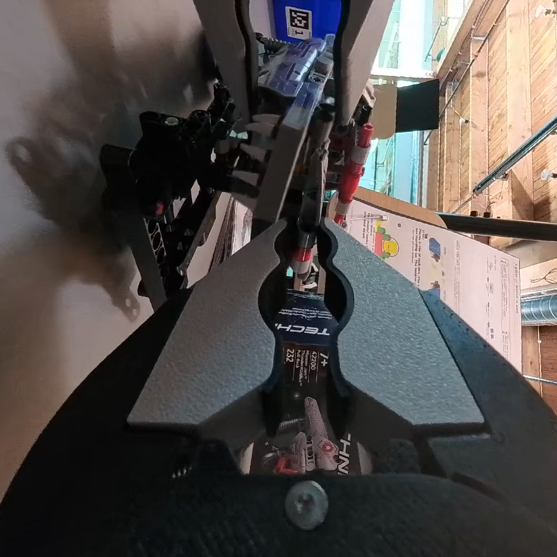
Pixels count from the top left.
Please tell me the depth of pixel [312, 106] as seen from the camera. 12.1 centimetres
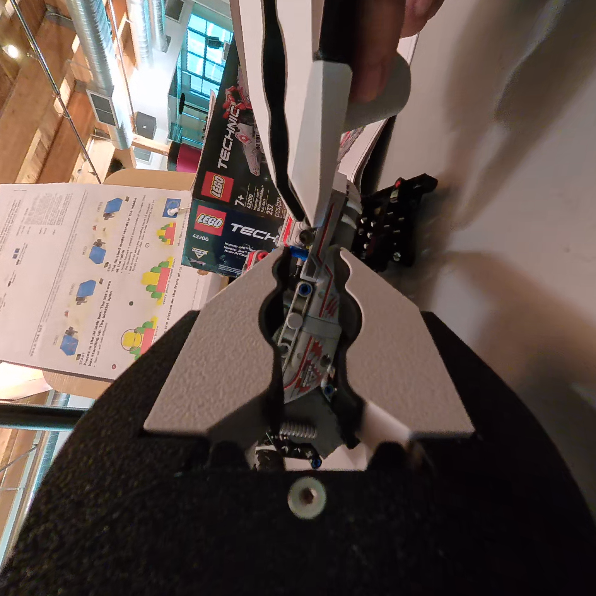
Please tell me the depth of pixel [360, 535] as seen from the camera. 4.7 centimetres
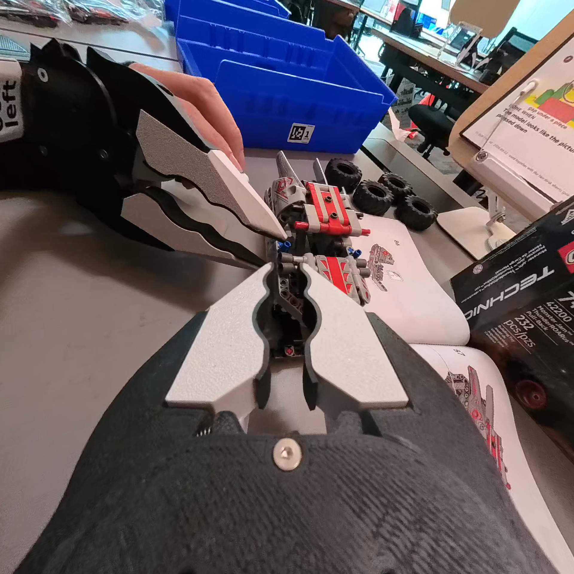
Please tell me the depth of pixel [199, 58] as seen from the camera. 40.4 centimetres
